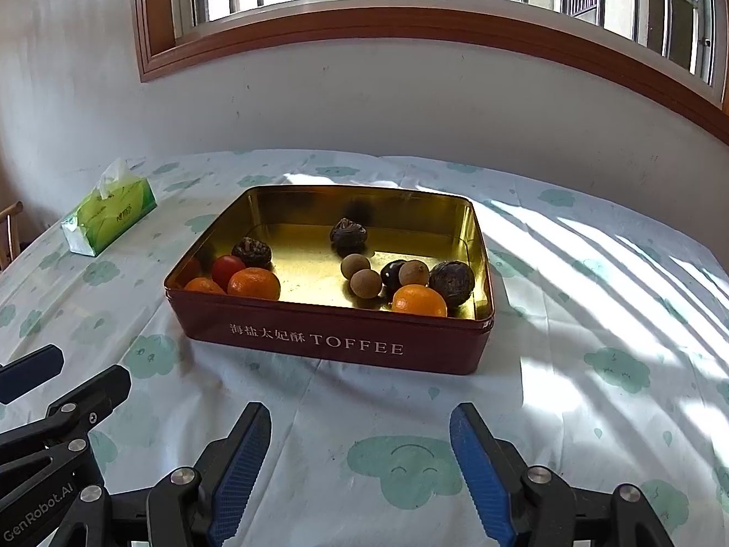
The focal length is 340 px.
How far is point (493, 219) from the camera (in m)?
0.377
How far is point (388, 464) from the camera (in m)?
0.181
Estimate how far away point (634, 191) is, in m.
0.493
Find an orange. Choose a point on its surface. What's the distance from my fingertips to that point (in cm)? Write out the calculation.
Where the fingertips would meet: pixel (363, 414), depth ≈ 12.9 cm
Orange: pixel (411, 298), depth ≈ 23.5 cm
Forward = object depth − fingertip depth = 23.5 − 12.9 = 10.6 cm
Right of the fingertips ≈ 3.5 cm
Down from the fingertips ≈ -5.2 cm
Straight-line distance = √(forward² + right² + down²) = √(10.6² + 3.5² + (-5.2)²) = 12.3 cm
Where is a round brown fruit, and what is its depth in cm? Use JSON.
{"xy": [366, 283], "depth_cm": 26.9}
